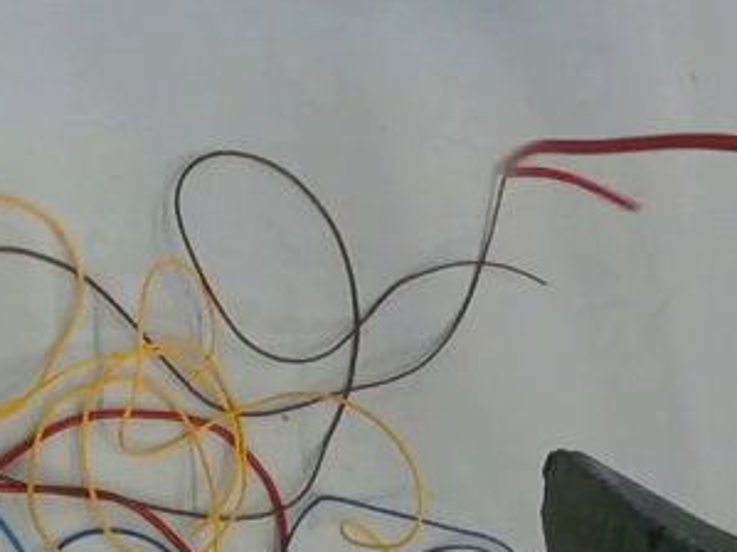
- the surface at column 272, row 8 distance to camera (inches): 18.5
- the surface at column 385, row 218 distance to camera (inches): 18.8
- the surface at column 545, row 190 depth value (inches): 21.9
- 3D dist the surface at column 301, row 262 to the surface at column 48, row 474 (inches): 6.0
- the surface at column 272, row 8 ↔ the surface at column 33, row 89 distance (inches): 5.3
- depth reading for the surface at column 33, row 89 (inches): 15.0
